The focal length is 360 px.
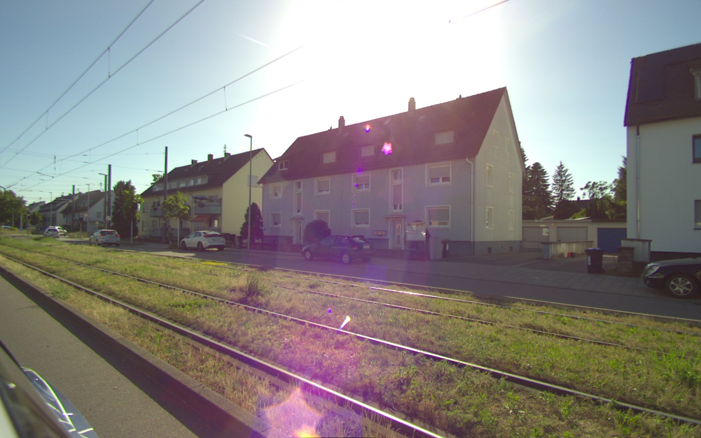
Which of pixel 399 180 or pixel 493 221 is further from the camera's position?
pixel 399 180

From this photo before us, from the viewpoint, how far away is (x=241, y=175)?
1757 inches

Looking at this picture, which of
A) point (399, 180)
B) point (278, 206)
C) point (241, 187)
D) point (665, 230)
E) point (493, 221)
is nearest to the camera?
point (665, 230)

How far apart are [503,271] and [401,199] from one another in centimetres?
1247

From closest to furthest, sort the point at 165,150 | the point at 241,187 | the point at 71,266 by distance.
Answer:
the point at 71,266 < the point at 165,150 < the point at 241,187

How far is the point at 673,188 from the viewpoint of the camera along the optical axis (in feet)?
54.0

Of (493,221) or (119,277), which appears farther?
(493,221)

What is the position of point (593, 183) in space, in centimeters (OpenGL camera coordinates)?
(4628, 625, -6781)

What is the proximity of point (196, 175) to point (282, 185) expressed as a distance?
23.2 metres

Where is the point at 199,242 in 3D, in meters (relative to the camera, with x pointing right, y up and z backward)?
(-10.26, -1.72, -25.75)

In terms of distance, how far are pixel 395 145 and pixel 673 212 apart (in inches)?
665

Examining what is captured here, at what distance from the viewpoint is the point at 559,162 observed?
79.9 metres

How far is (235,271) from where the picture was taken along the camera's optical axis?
12.2 metres

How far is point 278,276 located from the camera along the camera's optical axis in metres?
11.0

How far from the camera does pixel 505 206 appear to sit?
26.7 m

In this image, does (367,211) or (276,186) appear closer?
(367,211)

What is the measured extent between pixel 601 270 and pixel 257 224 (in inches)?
1030

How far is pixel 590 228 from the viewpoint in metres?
32.4

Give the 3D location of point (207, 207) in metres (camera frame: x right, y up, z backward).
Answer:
(-15.97, 1.12, -42.16)

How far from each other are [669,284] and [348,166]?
22654 mm

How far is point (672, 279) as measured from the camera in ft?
30.4

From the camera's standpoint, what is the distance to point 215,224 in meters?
43.9

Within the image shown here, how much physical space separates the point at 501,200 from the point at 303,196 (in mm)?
16513
